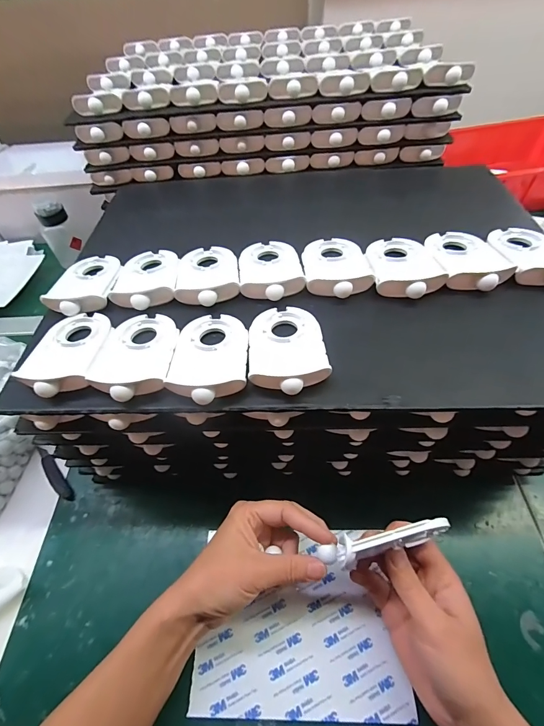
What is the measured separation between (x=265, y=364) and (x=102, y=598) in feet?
0.877

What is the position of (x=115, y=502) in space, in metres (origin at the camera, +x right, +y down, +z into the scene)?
(-0.170, 0.152, 0.367)

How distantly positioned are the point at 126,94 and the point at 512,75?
1150 millimetres

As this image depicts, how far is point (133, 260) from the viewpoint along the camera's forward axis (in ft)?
1.148

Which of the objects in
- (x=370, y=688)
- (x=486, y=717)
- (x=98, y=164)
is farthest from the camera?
(x=98, y=164)

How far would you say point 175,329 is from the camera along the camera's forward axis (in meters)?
0.287

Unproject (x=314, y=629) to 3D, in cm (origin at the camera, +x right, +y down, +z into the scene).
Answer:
(3.7, 23.0, 29.0)

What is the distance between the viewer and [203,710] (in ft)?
0.840

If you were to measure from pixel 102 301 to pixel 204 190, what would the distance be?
0.829 ft

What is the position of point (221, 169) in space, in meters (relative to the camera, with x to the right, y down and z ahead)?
(-0.069, -0.261, 0.478)

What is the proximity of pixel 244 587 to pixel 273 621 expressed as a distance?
0.081 m

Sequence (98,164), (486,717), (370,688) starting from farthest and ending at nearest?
(98,164)
(370,688)
(486,717)

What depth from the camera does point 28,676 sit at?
0.274 meters

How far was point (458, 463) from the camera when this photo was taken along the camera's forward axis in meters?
0.339

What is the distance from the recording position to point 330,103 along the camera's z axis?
1.383ft

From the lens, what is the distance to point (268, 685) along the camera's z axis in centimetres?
26.6

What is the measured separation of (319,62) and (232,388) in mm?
468

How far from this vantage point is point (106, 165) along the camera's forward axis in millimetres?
466

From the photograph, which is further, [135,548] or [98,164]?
[98,164]

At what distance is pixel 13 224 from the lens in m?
0.667

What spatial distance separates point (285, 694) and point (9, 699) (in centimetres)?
22.3

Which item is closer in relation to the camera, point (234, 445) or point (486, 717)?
point (486, 717)

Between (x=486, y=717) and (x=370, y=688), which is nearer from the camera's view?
(x=486, y=717)
